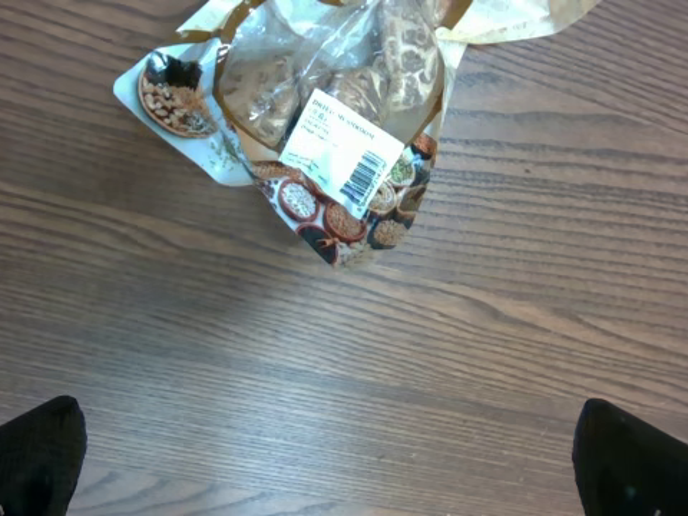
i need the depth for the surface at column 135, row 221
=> 246 mm.
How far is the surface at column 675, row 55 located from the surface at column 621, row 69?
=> 33 mm.
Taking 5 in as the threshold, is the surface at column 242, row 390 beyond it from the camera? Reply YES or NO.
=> YES.
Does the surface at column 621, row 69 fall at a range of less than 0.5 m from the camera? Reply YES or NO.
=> YES.
